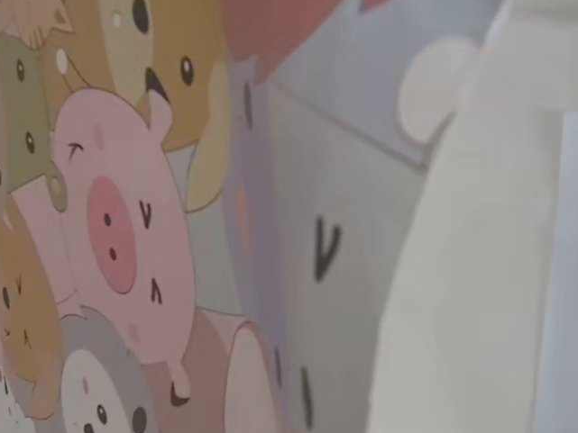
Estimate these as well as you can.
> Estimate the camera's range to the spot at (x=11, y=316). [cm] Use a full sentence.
From the lens, the spot at (x=11, y=316) is about 20.2 centimetres away.
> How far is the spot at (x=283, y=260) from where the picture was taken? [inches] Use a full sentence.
The distance from the camera to the spot at (x=283, y=260) is 3.5 inches.
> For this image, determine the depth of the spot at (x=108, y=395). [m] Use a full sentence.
The z-distance from the camera to the spot at (x=108, y=395) is 0.150 metres.
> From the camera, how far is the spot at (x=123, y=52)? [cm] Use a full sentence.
The spot at (x=123, y=52) appears at a camera distance of 12.6 centimetres.
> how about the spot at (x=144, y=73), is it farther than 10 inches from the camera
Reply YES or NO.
NO
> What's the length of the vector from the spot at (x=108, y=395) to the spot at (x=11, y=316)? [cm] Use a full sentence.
The vector from the spot at (x=108, y=395) to the spot at (x=11, y=316) has a length of 7.1 centimetres.
